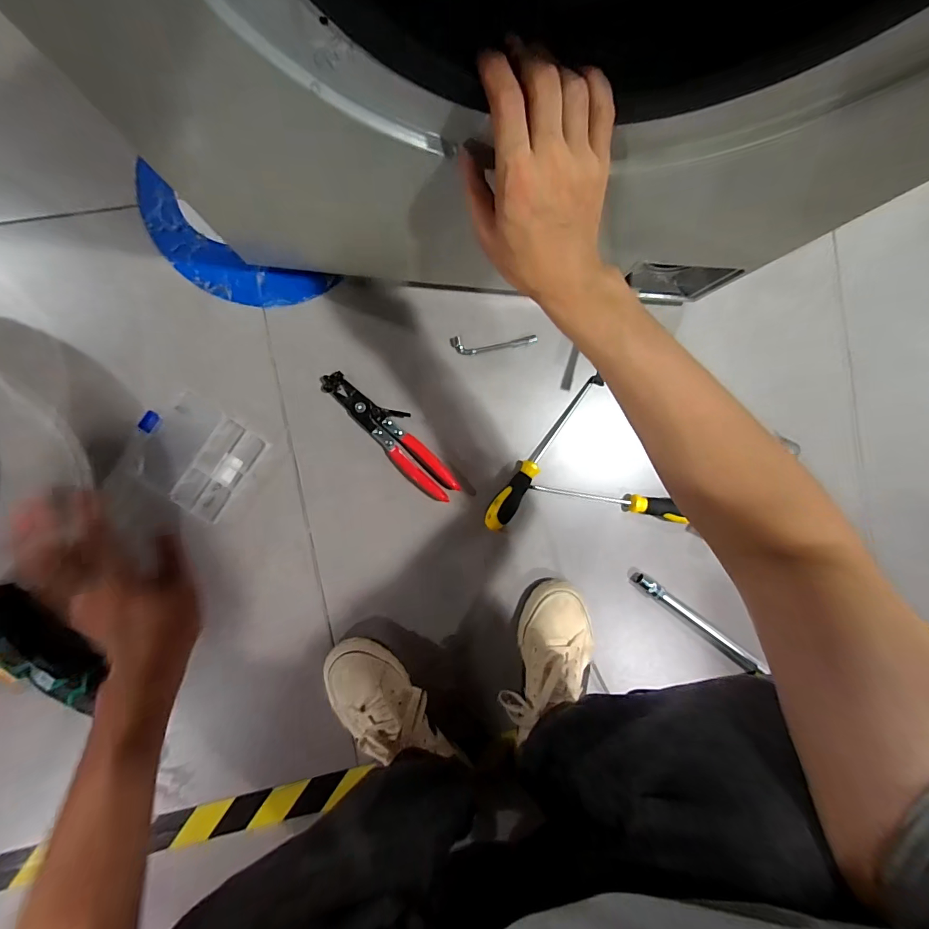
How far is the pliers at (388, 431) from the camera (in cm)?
56.4
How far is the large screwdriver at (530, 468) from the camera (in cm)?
58.0
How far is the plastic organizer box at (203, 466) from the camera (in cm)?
54.9
